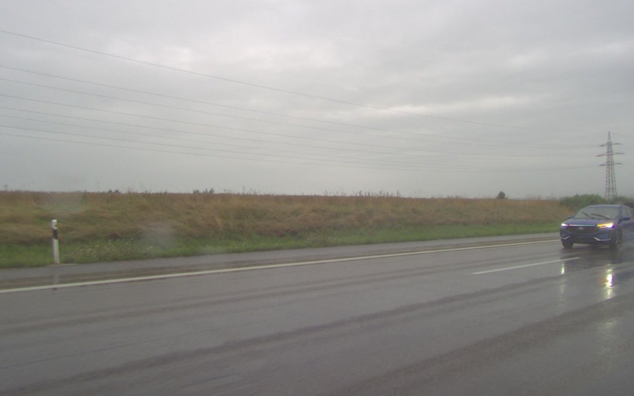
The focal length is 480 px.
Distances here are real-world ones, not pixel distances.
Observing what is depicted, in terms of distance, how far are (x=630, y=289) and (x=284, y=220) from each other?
1490 cm

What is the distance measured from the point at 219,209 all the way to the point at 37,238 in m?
7.67

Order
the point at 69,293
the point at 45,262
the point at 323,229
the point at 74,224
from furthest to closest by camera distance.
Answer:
the point at 323,229
the point at 74,224
the point at 45,262
the point at 69,293

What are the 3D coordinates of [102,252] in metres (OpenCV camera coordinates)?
(-6.01, 1.46, 13.33)

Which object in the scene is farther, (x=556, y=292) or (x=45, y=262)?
(x=45, y=262)

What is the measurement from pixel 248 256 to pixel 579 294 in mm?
8687

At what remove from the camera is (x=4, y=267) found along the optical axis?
11431 millimetres

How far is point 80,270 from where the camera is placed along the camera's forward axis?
1077 cm

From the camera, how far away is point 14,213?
1517cm

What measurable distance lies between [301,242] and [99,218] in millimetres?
7219

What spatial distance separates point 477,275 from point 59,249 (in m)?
10.4

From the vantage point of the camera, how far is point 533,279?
390 inches

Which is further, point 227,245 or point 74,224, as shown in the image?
point 227,245

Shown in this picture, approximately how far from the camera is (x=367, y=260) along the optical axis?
1310 centimetres

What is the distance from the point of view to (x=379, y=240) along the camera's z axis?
20.4m

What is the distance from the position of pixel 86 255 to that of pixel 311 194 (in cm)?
1980

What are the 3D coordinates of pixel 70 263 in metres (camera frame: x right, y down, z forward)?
(-6.46, 1.64, 12.44)

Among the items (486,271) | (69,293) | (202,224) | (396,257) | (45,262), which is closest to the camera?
(69,293)

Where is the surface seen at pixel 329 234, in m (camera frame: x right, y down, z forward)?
(0.56, 1.59, 21.91)

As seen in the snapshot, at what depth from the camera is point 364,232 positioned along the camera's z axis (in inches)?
912

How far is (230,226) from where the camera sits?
1952 cm

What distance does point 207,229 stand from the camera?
61.6 feet

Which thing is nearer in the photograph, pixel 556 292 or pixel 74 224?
pixel 556 292
